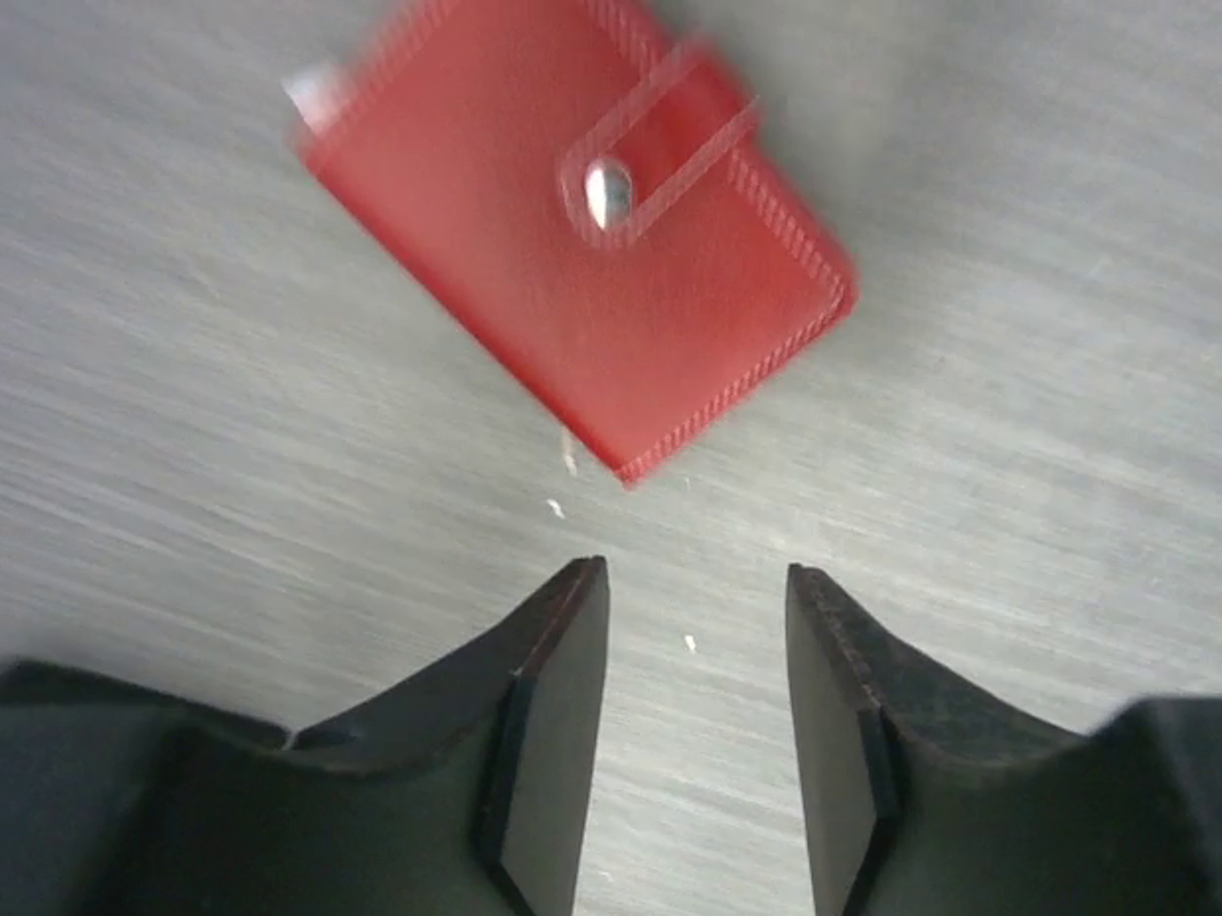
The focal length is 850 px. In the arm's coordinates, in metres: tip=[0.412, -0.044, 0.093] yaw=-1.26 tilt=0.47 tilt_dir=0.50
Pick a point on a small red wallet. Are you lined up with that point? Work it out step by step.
Small red wallet: pixel (532, 147)
Spot straight below the gripper: (723, 428)
Offset right in the picture ≈ -0.040 m
Offset up in the picture ≈ 0.069 m
Picture right, in the arm's axes = (cos(yaw), sin(yaw)) = (cos(-1.26), sin(-1.26)) = (0.306, -0.952)
Picture up, in the arm's axes = (-sin(yaw), cos(yaw)) = (0.952, 0.306)
Move = offset right × picture right + offset up × picture up = -0.040 × (0.306, -0.952) + 0.069 × (0.952, 0.306) = (0.053, 0.059) m
New position = tip + move = (0.412, -0.044) + (0.053, 0.059) = (0.465, 0.015) m
Distance to move = √(0.053² + 0.059²) = 0.079 m
Lined up (within 0.02 m)? 0.079 ≥ 0.02, so no
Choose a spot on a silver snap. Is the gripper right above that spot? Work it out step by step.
Silver snap: pixel (607, 176)
Spot straight below the gripper: (723, 428)
Offset right in the picture ≈ -0.024 m
Offset up in the picture ≈ 0.063 m
Picture right, in the arm's axes = (cos(yaw), sin(yaw)) = (cos(-1.26), sin(-1.26)) = (0.306, -0.952)
Picture up, in the arm's axes = (-sin(yaw), cos(yaw)) = (0.952, 0.306)
Move = offset right × picture right + offset up × picture up = -0.024 × (0.306, -0.952) + 0.063 × (0.952, 0.306) = (0.053, 0.042) m
New position = tip + move = (0.412, -0.044) + (0.053, 0.042) = (0.465, -0.002) m
Distance to move = √(0.053² + 0.042²) = 0.068 m
Lined up (within 0.02 m)? 0.068 ≥ 0.02, so no
